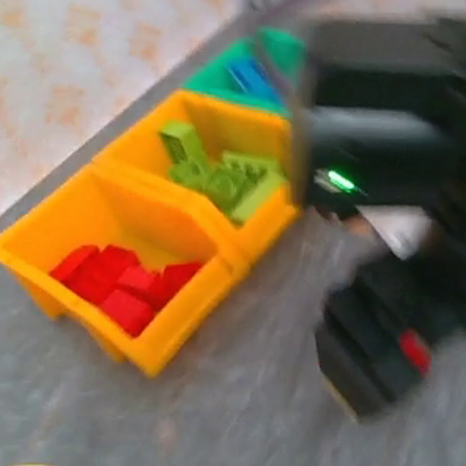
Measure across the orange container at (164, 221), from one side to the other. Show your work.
True size ≈ 13.2 cm
Edges: (68, 314), (180, 189)
Size in pixels = √((180 − 68)² + (314 − 189)²) = 168 px
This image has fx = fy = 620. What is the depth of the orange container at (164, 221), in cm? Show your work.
Distance = focal length × true size ÷ size in pixels = 620 × 13.2 ÷ 168 = 48.7 cm
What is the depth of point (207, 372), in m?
0.48
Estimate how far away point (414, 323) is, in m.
0.30
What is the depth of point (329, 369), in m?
0.33
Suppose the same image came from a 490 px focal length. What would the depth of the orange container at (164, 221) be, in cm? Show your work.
Distance = focal length × true size ÷ size in pixels = 490 × 13.2 ÷ 168 = 38.5 cm
